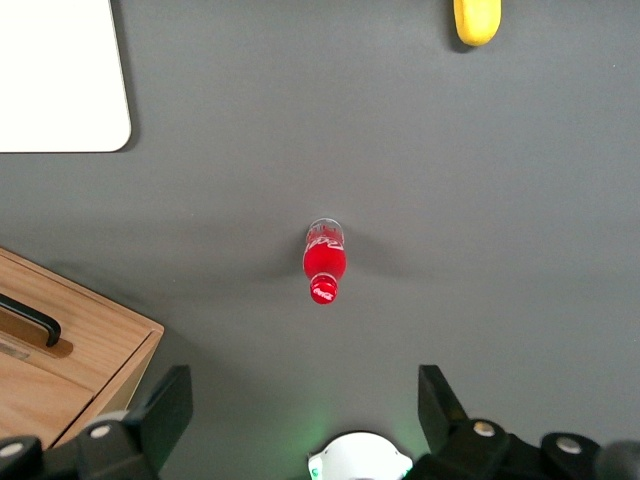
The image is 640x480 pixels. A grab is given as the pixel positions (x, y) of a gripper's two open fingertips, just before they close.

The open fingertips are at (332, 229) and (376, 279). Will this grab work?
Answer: No

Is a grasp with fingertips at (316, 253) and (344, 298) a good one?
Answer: Yes

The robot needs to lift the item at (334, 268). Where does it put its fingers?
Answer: [[301, 273], [345, 273]]

